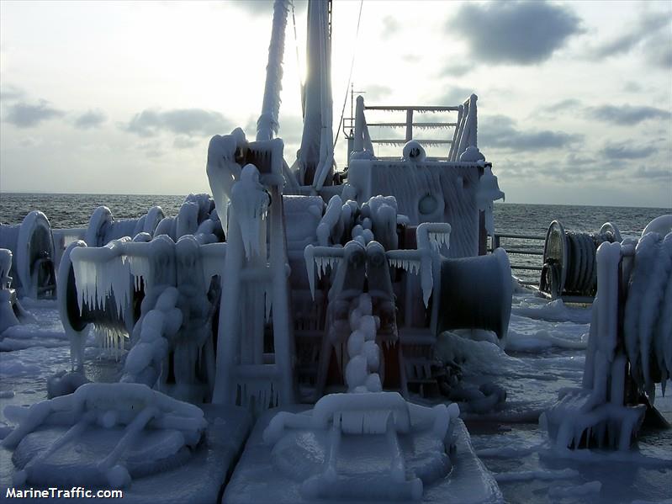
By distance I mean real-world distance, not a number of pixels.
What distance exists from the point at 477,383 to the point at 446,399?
0.87m

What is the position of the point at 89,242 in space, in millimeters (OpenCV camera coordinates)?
(-4503, -169, 11245)

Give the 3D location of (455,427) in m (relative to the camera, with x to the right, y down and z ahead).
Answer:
(0.85, 1.25, 4.37)

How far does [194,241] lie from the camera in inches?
212

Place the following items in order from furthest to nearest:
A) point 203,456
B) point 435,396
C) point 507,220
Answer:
point 507,220
point 435,396
point 203,456

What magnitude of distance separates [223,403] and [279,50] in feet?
17.5

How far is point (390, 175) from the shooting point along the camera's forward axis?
12.1 metres

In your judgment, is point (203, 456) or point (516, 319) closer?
point (203, 456)

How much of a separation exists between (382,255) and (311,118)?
757 cm

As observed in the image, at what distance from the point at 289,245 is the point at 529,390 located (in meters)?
3.13

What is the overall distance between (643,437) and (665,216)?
6.52 ft

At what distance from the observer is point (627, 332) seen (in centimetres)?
493

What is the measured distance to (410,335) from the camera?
22.0 feet

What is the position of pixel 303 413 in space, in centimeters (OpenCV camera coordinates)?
(-22, 109, 415)

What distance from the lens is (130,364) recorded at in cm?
457

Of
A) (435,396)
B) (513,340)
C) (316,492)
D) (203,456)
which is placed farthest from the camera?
(513,340)

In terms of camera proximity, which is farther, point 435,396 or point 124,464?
point 435,396

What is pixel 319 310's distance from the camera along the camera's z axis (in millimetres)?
6629

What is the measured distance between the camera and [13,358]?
8.00 metres

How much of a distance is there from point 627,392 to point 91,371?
5.90 m

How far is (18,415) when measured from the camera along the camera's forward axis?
13.5ft

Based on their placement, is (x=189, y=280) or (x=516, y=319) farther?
(x=516, y=319)

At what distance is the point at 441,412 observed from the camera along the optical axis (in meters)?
4.00
